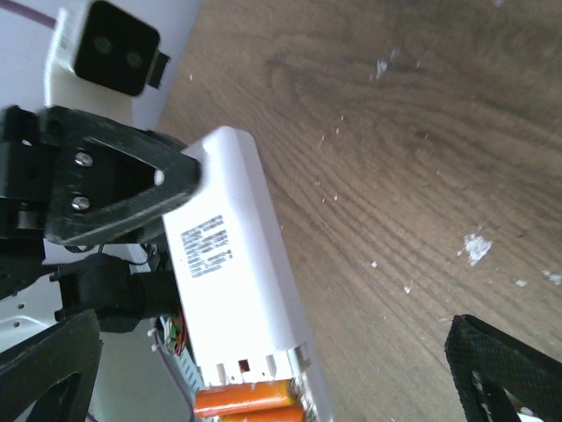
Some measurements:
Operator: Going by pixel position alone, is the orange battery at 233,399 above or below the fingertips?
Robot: below
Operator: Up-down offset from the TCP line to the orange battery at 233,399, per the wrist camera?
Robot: down by 52 mm
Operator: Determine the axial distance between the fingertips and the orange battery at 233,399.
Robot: approx. 18 mm
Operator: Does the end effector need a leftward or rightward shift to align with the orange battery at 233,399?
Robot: left
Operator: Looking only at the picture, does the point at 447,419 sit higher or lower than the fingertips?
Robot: lower
